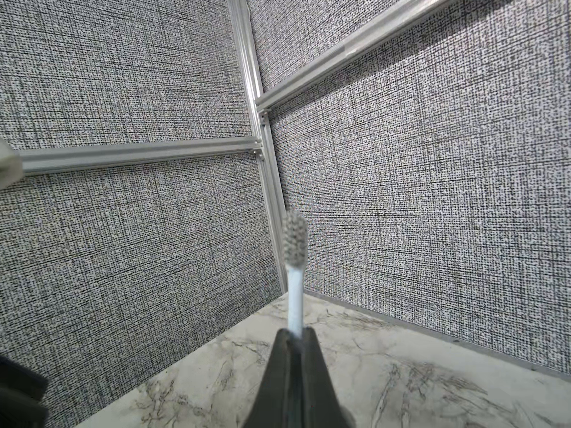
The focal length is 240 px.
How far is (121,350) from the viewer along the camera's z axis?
465mm

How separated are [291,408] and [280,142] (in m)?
0.62

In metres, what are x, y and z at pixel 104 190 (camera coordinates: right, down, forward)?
(-0.336, -0.040, 0.460)

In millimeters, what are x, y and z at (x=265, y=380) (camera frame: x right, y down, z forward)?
(-5, 44, 70)

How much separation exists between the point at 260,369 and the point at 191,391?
0.12m

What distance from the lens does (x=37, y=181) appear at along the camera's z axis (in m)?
0.41

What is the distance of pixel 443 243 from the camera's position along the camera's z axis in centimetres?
38.4

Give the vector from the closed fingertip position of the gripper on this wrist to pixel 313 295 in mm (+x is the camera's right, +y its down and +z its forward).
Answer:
(73, 159, 563)

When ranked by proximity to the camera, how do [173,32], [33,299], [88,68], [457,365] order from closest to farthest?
[457,365] → [33,299] → [88,68] → [173,32]

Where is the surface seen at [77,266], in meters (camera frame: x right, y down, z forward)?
(-0.361, 0.085, 0.437)

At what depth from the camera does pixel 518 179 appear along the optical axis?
0.30 meters

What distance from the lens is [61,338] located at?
0.42 metres

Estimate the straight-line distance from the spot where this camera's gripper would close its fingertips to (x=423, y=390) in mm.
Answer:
329

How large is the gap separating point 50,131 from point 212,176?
0.28 metres

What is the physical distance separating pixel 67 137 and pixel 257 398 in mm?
548

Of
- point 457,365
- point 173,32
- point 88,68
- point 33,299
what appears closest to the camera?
point 457,365

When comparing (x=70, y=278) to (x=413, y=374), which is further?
(x=70, y=278)

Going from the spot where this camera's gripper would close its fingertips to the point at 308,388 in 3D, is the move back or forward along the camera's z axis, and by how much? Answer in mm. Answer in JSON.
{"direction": "back", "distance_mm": 29}

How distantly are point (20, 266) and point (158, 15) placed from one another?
0.52 meters

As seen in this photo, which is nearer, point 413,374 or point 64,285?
point 413,374

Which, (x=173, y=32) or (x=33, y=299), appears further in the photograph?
(x=173, y=32)

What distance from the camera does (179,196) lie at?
0.54 metres

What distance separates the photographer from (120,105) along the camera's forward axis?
0.48 m

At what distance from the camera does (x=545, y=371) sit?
29.7 cm

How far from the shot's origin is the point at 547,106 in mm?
266

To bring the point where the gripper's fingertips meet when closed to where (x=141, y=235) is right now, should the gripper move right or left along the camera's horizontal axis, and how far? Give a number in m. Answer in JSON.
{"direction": "left", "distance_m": 0.291}

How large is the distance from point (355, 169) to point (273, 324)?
35.7cm
